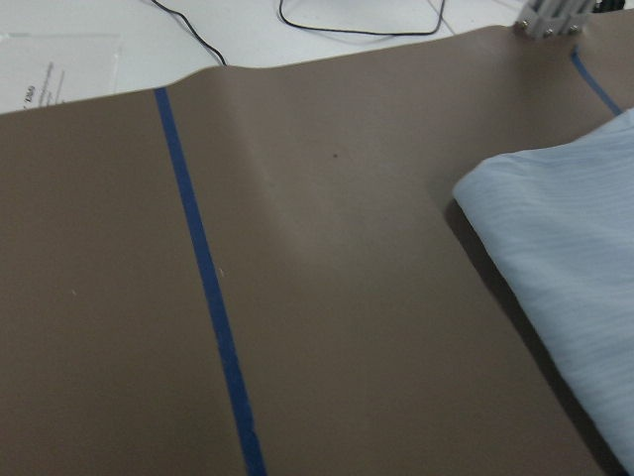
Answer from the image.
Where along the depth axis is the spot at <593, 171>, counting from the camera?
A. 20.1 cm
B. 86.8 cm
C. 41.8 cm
C. 41.8 cm

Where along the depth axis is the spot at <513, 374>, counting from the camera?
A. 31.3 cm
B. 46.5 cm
A. 31.3 cm

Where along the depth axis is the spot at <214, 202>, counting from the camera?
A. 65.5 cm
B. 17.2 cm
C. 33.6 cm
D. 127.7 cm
C. 33.6 cm

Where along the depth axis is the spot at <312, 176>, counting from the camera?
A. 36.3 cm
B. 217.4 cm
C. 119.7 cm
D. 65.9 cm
A. 36.3 cm

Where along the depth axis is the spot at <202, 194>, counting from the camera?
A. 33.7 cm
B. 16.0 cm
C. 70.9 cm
A. 33.7 cm

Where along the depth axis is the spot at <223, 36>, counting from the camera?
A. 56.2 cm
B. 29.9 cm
A. 56.2 cm

